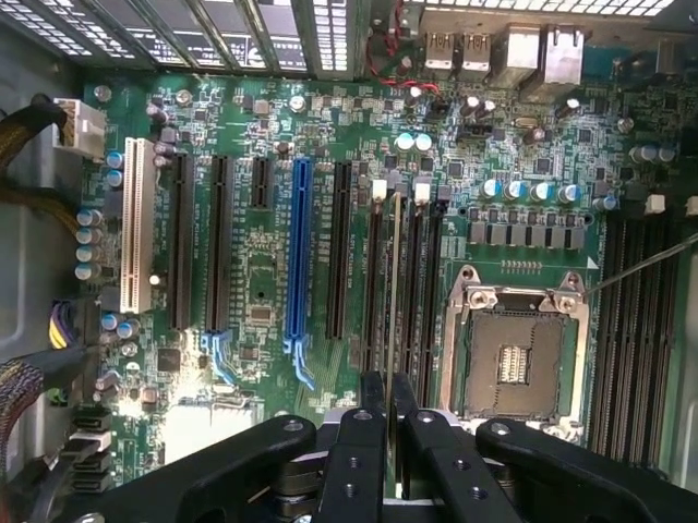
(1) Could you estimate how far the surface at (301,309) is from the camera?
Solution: approximately 21.4 cm
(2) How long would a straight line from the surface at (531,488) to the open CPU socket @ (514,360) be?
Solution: approximately 13.8 cm
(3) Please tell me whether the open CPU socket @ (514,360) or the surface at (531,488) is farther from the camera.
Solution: the open CPU socket @ (514,360)
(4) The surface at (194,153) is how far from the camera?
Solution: approximately 21.8 cm
